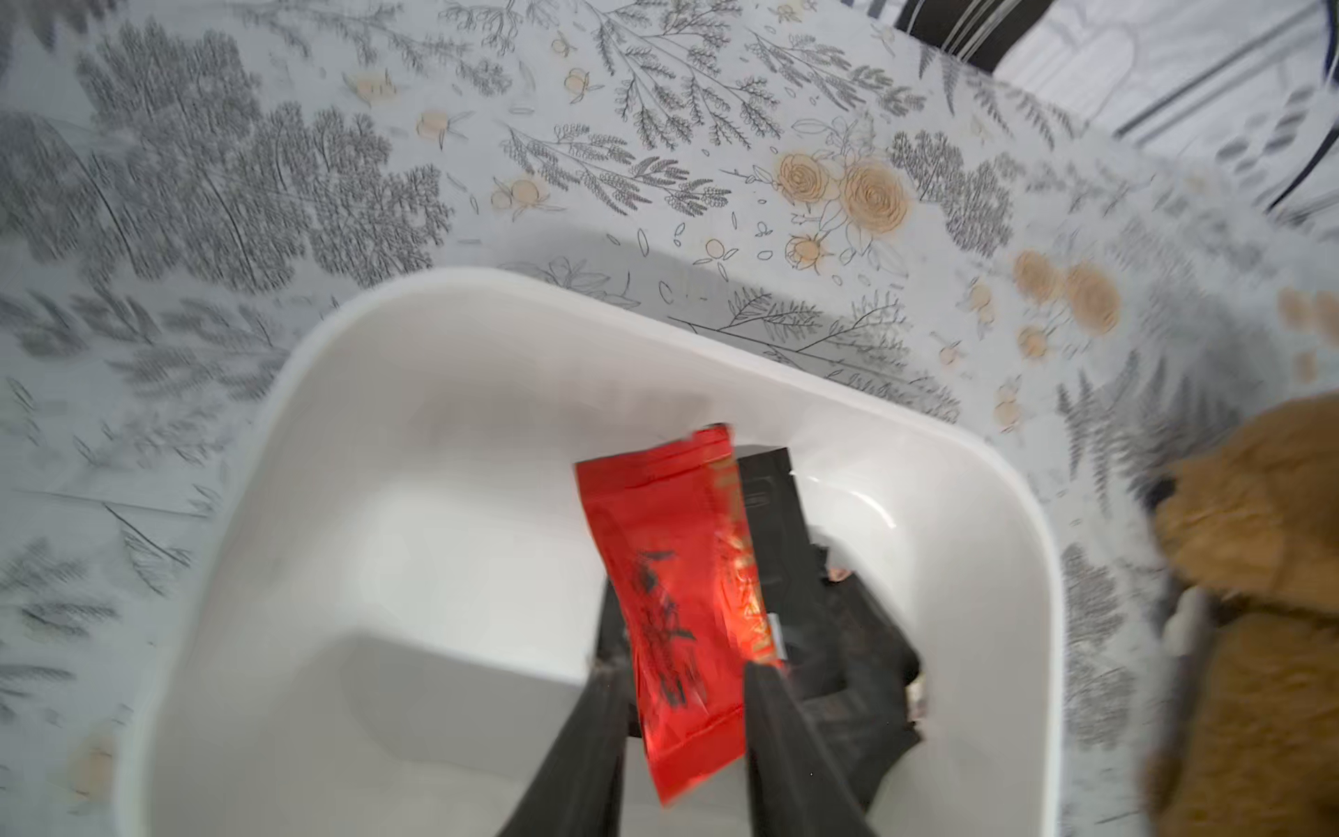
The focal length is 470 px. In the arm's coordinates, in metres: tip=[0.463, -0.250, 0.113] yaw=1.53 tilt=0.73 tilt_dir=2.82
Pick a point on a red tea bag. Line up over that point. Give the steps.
Red tea bag: pixel (674, 579)
Spot straight below the gripper: (632, 633)
Offset right in the image ≈ 0.013 m
Offset up in the image ≈ 0.015 m
Image right, in the arm's axes = (cos(yaw), sin(yaw)) = (cos(1.53), sin(1.53)) = (0.041, 0.999)
Image up, in the arm's axes = (-sin(yaw), cos(yaw)) = (-0.999, 0.041)
Move = offset right × image right + offset up × image up = 0.013 × (0.041, 0.999) + 0.015 × (-0.999, 0.041) = (-0.014, 0.014) m
Goal = tip + move = (0.463, -0.250) + (-0.014, 0.014) = (0.449, -0.236) m
Length of the move = √((-0.014)² + 0.014²) = 0.01980 m
Already lined up (within 0.02 m)? 0.01980 < 0.02, so yes
